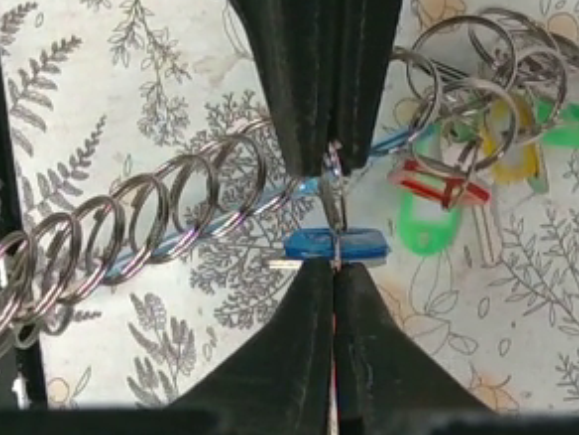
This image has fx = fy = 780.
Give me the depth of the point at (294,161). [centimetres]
13.1 centimetres.
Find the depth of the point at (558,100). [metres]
0.258 metres.
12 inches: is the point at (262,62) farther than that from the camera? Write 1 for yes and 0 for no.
0
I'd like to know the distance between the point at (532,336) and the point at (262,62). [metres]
0.174 metres.
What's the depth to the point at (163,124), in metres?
0.271 metres.
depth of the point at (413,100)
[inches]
10.4 inches.
